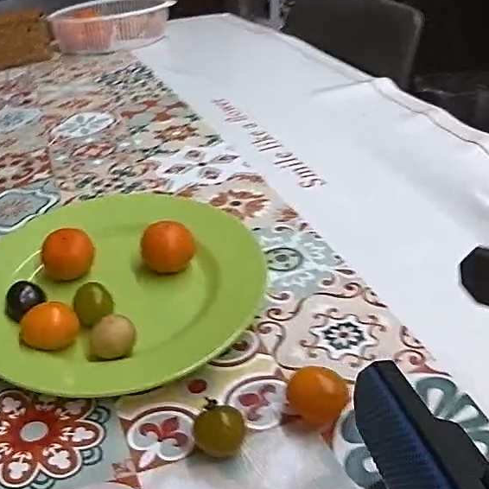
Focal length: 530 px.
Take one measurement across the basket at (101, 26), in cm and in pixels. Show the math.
Real span ≈ 24.3 cm
Edge pixels: (51, 33), (168, 16)
Span in pixels = sqrt((168 - 51)^2 + (33 - 16)^2) = 118 px
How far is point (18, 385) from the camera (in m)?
0.290
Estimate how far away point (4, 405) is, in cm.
30.3
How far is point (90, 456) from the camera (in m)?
0.267
